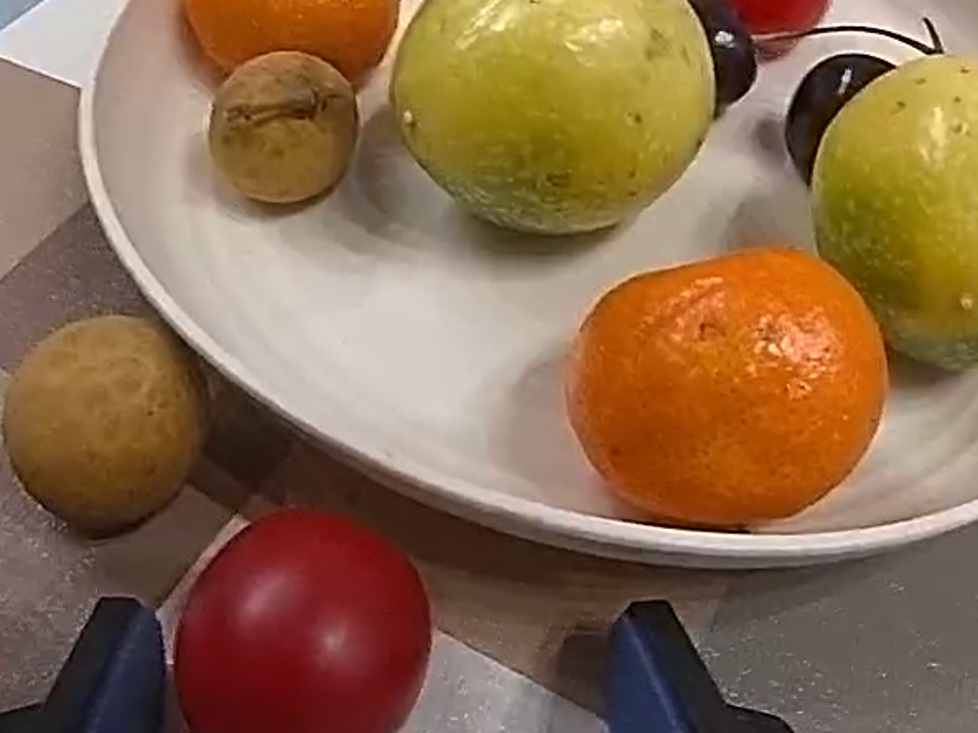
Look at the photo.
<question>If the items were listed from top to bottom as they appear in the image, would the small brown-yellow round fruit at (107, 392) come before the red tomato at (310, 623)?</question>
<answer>Yes.</answer>
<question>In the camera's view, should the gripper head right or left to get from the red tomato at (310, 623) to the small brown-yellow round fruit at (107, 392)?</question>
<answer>Left.</answer>
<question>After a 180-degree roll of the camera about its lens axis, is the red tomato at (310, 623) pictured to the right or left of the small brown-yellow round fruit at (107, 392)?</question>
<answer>Left.</answer>
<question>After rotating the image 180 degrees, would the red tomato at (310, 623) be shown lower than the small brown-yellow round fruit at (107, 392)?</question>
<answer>No.</answer>
